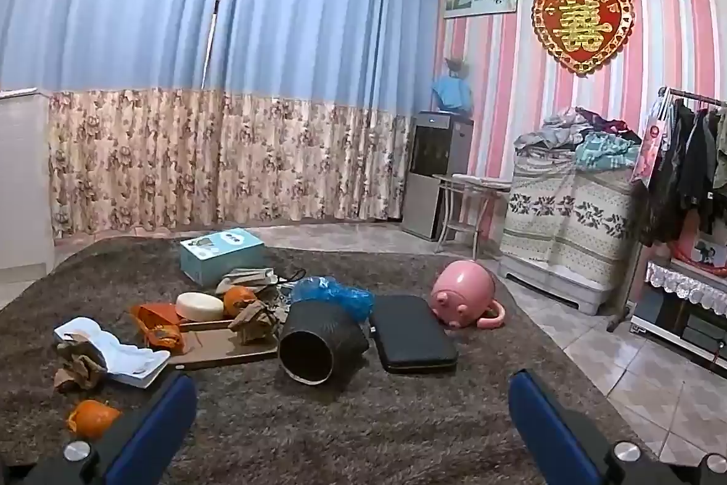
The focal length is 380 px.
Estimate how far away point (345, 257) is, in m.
0.652
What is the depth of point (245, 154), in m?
2.518
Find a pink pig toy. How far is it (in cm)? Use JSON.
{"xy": [464, 290], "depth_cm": 46.6}
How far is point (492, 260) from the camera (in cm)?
259.5
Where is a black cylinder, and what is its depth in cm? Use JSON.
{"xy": [309, 352], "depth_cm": 35.6}
